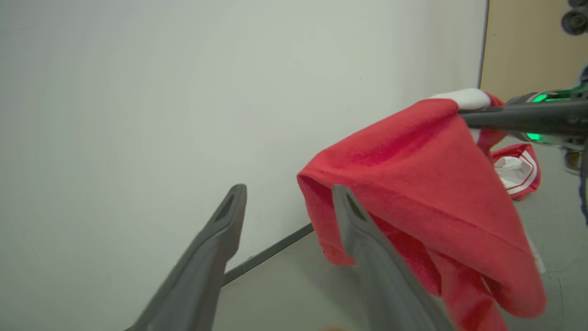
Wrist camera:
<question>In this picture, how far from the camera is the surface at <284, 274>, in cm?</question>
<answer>83.0 cm.</answer>
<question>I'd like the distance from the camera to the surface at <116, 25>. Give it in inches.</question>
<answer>20.2 in.</answer>
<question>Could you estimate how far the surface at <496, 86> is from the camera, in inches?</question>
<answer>55.6 in.</answer>
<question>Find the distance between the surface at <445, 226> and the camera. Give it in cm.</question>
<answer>12.4 cm.</answer>
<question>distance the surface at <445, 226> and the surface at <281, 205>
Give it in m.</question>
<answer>0.811 m.</answer>
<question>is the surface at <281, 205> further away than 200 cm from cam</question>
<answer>No.</answer>
